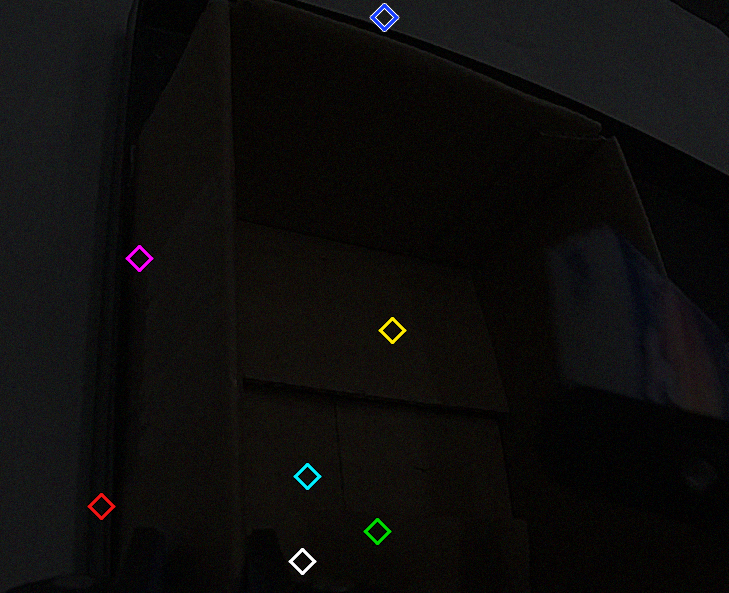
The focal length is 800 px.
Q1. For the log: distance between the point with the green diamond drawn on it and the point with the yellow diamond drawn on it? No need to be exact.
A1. That's roughly 7 cm.

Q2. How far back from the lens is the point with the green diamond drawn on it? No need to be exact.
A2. Close to 23 cm.

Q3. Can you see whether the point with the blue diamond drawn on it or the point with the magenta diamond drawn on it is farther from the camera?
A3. The point with the blue diamond drawn on it, I'd say.

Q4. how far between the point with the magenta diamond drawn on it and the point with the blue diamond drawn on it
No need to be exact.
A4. roughly 29 cm

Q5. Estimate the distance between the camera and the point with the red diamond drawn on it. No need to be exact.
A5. 20 cm.

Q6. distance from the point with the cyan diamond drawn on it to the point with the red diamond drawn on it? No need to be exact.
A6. Best guess: 6 cm.

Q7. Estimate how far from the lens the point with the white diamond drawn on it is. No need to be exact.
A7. It's about 21 cm away.

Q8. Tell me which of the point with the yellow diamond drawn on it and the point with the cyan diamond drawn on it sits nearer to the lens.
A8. The closer one is the point with the cyan diamond drawn on it.

